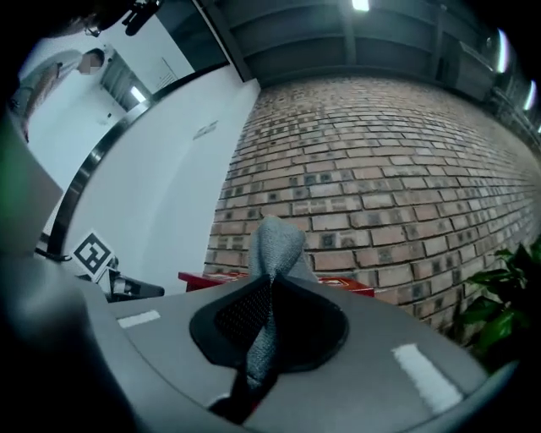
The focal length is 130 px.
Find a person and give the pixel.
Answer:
[47, 79]

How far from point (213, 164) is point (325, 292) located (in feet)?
2.37

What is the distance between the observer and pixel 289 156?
56.8cm

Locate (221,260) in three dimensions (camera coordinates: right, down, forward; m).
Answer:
(-0.196, 0.182, 0.454)

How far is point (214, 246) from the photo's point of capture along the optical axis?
492 mm

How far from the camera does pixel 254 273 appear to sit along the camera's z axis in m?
0.12

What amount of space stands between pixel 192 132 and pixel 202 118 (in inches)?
6.96

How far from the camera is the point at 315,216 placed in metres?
0.41

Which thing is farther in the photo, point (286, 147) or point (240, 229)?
point (286, 147)

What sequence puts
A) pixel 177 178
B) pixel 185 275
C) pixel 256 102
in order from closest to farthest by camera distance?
pixel 185 275 → pixel 177 178 → pixel 256 102

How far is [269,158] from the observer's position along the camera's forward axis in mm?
608

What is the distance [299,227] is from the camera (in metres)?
0.41

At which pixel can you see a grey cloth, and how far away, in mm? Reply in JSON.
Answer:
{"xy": [273, 249], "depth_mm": 123}

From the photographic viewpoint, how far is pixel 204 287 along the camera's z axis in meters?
0.20

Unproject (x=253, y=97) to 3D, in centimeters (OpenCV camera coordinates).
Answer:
(-21.8, -132.1, 115.1)

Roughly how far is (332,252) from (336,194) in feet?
0.65

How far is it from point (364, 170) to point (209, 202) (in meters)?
0.68

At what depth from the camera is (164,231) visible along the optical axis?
434 mm

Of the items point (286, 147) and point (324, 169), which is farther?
point (286, 147)
